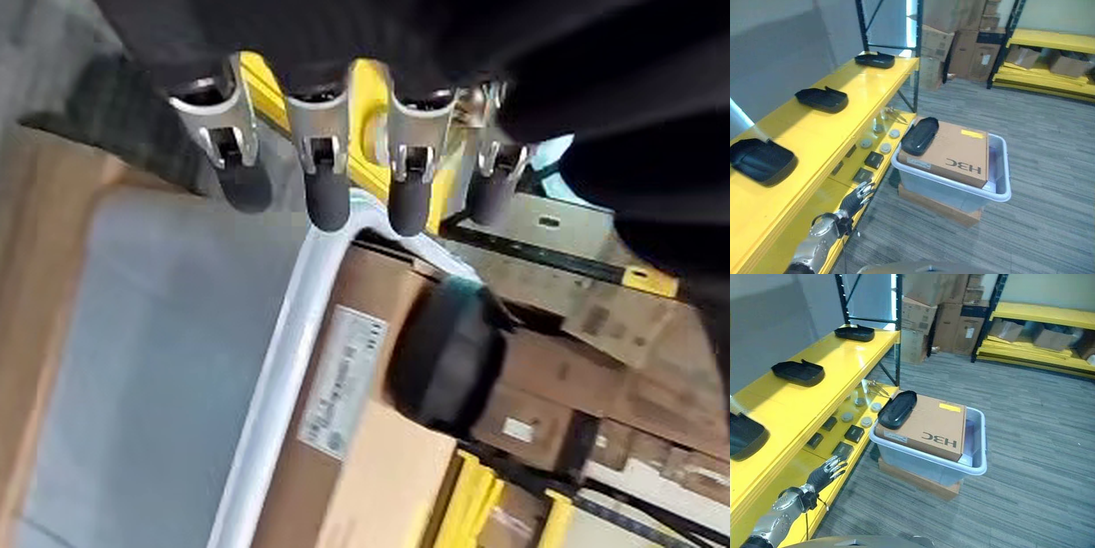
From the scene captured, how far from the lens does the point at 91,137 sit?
732 mm

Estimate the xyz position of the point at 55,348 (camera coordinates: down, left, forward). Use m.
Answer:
(0.080, 0.323, 0.587)

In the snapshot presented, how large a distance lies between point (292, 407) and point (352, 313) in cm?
8.6

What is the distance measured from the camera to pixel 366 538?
1.609 feet

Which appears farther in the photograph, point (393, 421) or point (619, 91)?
point (393, 421)

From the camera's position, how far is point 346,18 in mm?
76

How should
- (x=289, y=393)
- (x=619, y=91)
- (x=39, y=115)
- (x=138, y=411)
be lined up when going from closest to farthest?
(x=619, y=91) → (x=289, y=393) → (x=138, y=411) → (x=39, y=115)

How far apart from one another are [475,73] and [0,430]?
2.279ft

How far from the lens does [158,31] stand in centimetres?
8.4

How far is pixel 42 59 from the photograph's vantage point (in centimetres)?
67.0

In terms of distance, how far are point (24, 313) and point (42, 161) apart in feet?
0.56

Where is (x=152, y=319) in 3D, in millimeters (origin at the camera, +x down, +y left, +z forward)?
(44, 201, 532)

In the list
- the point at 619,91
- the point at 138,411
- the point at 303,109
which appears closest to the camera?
the point at 619,91

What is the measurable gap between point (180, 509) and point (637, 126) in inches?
18.76

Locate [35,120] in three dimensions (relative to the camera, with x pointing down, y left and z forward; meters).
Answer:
(-0.169, 0.372, 0.677)

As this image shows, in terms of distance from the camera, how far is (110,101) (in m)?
0.74

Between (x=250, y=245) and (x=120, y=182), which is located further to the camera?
(x=120, y=182)

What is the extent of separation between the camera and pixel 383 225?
18.68 inches

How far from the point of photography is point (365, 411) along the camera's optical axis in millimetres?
411

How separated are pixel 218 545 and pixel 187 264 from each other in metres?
0.25

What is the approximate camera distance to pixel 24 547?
557 mm

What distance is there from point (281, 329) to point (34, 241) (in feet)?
1.22

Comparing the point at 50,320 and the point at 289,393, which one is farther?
the point at 50,320
